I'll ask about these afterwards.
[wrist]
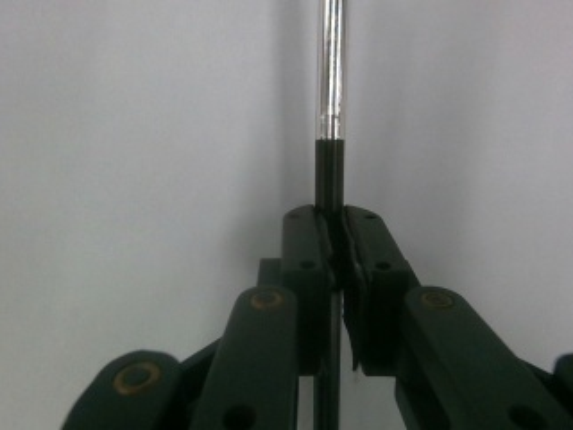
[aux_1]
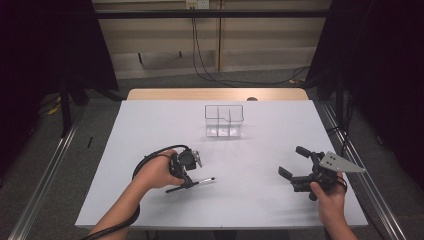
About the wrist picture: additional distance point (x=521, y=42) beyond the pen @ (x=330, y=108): 0.032 metres
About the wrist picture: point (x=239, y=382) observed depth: 0.051 metres
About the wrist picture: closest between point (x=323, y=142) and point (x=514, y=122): Point (x=323, y=142)
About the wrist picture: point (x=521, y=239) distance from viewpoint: 0.126 metres
